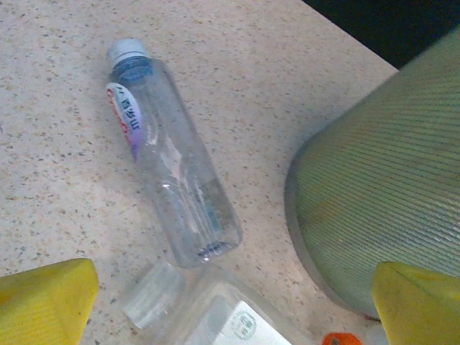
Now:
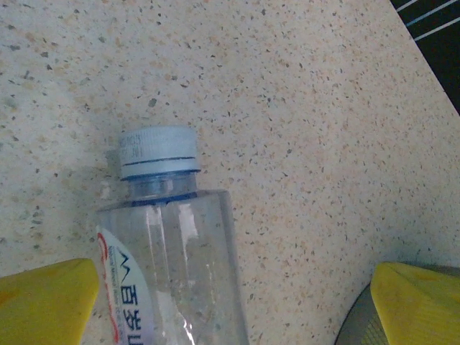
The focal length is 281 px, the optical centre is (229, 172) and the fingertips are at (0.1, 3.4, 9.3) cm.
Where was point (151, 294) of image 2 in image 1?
[136, 100]
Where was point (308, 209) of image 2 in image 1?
[240, 100]
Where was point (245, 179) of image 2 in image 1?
[190, 85]
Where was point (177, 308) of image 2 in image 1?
[153, 109]
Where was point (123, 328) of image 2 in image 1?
[127, 119]
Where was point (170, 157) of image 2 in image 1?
[131, 51]
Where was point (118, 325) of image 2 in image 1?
[124, 119]
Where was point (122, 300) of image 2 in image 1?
[123, 108]
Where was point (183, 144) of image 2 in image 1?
[137, 45]
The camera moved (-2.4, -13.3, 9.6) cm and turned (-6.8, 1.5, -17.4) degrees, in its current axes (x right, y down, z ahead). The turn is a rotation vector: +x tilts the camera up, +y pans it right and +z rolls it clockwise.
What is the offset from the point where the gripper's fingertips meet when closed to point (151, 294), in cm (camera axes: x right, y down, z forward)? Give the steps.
Match in image 1: (136, 100)
Lens distortion: small
Corrected for the turn = (136, 100) rotated by (6.8, -1.5, 17.4) degrees = (156, 35)
Shift in y = 35 − 294 = -259 px
Pixels from centre = 35 − 172 = -137 px
Depth = (focal length × move down − pixels from centre × move ahead) / shift = (281 × (-13.3) − (-137) × 9.6) / (-259) = (-3737.3 − (-1315.2)) / (-259) = -2422.1 / (-259) = 9.4 cm
Right of the camera = (x − centre x) × depth / focal length = (151 − 229) × 9.4 / 281 = -2.6 cm
Down from the camera = (y − centre y) × depth / focal length = (294 − 172) × 9.4 / 281 = 4.1 cm
Offset = (right, down, depth) − fingertips = (-2.6, 4.1, 9.4) − (0.1, 3.4, 9.3) = (-2.7, 0.7, 0.1) cm
If I closed now, would that point be between the fingertips? maybe
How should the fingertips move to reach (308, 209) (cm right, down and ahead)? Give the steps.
Match in image 1: (240, 100)
Lens distortion: small
Corrected for the turn = (240, 100) rotated by (6.8, -1.5, 17.4) degrees = (260, 70)
Shift in y = 70 − 209 = -139 px
Pixels from centre = 70 − 172 = -102 px
Depth = (focal length × move down − pixels from centre × move ahead) / shift = (281 × (-13.3) − (-102) × 9.6) / (-139) = (-3737.3 − (-979.2)) / (-139) = -2758.1 / (-139) = 19.8 cm
Right of the camera = (x − centre x) × depth / focal length = (308 − 229) × 19.8 / 281 = 5.6 cm
Down from the camera = (y − centre y) × depth / focal length = (209 − 172) × 19.8 / 281 = 2.6 cm
Offset = (right, down, depth) − fingertips = (5.6, 2.6, 19.8) − (0.1, 3.4, 9.3) = (5.5, -0.8, 10.5) cm
If I closed now, would that point be between the fingertips? no
